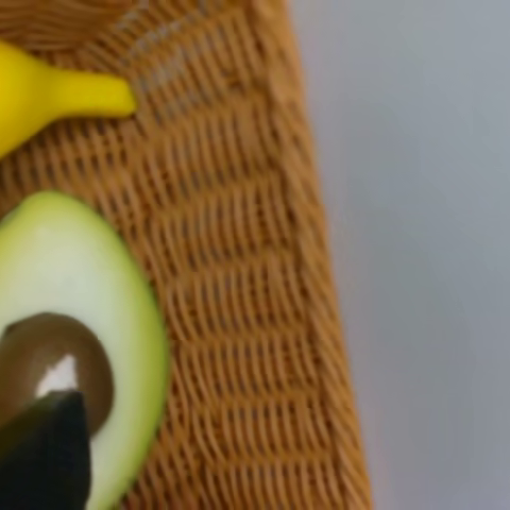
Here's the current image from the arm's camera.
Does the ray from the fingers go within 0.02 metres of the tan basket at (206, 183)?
No

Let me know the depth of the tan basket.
0.210 metres

